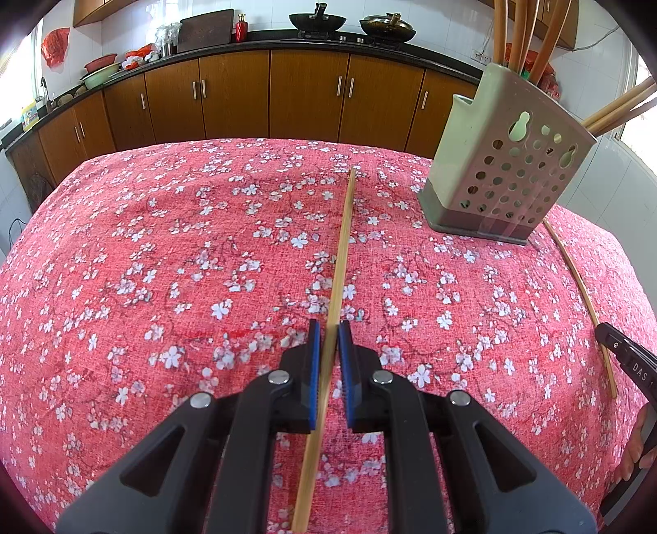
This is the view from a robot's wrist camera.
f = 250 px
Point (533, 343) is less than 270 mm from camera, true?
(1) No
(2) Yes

(2) Yes

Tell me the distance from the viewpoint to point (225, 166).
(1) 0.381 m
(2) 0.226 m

(2) 0.226 m

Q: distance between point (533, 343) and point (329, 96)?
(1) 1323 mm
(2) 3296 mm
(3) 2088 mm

(1) 1323 mm

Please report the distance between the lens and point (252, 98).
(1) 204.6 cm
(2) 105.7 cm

(2) 105.7 cm

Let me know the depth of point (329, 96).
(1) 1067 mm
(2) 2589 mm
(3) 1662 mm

(1) 1067 mm

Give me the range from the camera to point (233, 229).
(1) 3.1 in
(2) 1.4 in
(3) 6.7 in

(3) 6.7 in

